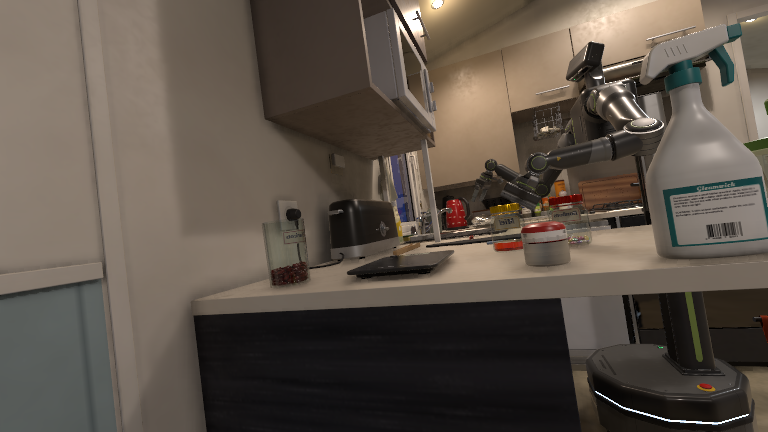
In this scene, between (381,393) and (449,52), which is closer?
(381,393)

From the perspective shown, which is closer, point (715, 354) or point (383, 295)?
point (383, 295)

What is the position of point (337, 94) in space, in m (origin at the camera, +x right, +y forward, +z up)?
(-0.117, 0.819, 0.306)

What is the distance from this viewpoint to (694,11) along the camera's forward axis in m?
1.931

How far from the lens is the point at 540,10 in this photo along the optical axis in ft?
7.441

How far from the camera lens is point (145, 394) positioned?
1.730ft

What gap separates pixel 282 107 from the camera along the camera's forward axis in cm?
87.8

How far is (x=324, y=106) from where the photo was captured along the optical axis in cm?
86.9

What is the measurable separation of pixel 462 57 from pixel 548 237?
2.366 m

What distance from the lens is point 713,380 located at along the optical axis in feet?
3.966

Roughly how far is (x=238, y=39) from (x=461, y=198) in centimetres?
191.0

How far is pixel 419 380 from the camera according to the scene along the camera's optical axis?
467 mm

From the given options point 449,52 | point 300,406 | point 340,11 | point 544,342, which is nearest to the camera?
point 544,342

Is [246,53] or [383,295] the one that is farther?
[246,53]

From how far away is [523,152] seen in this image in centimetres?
259.8

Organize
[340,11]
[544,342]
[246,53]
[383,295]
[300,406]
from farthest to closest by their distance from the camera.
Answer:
[246,53]
[340,11]
[300,406]
[383,295]
[544,342]

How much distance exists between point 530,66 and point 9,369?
2.654m

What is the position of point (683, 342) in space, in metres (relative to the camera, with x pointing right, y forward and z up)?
(1.176, 1.280, -0.497)

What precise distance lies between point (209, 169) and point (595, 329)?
6.981 feet

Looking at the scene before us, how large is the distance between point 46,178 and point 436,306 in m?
0.569

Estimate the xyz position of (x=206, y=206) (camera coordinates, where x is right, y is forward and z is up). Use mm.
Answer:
(-373, 685, 20)

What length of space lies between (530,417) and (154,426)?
1.906 ft

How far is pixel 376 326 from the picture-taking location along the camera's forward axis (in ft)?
1.605
